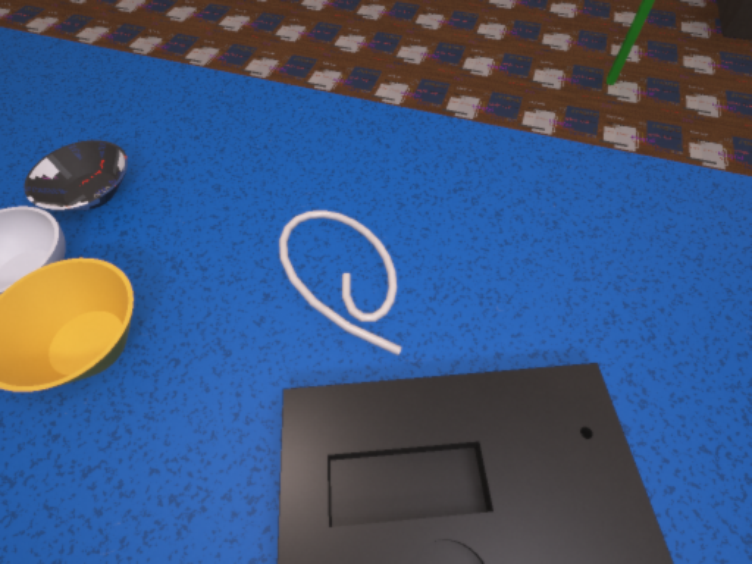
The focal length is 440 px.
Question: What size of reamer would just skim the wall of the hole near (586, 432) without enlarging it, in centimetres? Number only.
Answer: 0.7

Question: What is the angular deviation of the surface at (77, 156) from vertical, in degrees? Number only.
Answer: 40

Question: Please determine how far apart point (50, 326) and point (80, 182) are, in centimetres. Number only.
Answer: 14.9

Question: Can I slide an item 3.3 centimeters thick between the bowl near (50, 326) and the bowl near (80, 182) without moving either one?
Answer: yes

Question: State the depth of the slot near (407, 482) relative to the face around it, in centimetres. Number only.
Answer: 1.6

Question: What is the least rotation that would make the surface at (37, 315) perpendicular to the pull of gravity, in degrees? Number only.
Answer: 60

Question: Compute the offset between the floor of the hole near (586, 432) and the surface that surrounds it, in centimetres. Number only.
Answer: 1.1

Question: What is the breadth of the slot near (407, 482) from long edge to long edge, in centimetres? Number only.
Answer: 3.6

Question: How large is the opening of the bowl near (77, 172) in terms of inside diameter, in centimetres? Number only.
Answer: 7.6

